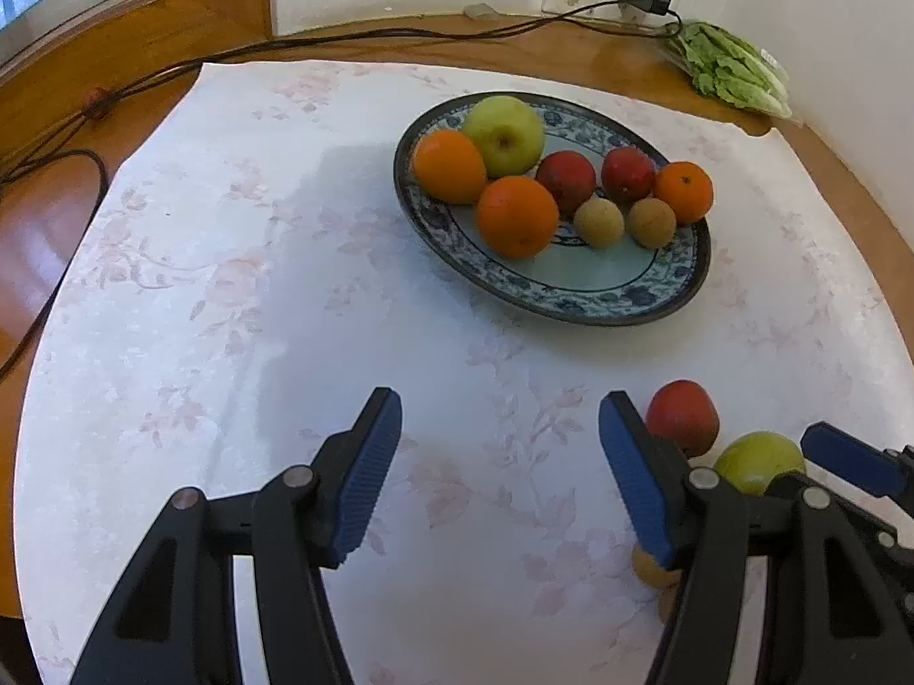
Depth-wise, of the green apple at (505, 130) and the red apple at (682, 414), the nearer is the red apple.
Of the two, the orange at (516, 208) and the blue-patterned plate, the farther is the blue-patterned plate.
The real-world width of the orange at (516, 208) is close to 3 cm.
